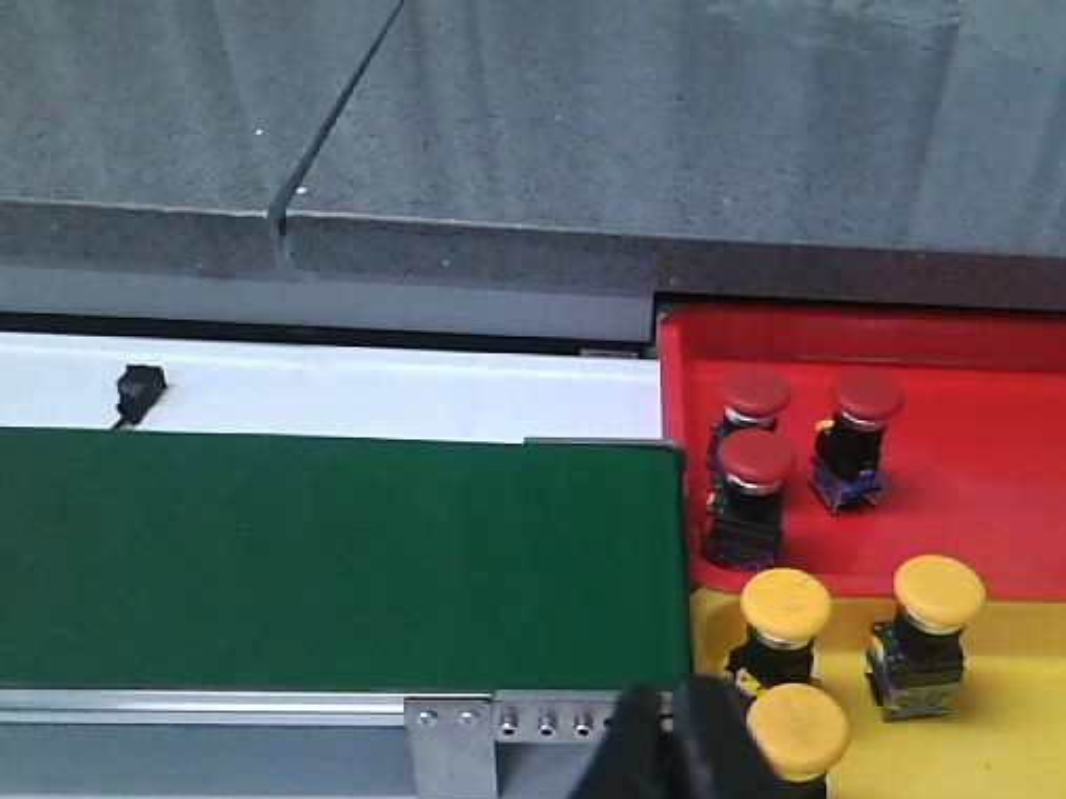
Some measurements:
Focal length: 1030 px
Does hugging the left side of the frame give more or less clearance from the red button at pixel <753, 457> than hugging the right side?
More.
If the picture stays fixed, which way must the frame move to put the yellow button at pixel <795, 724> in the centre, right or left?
Right.
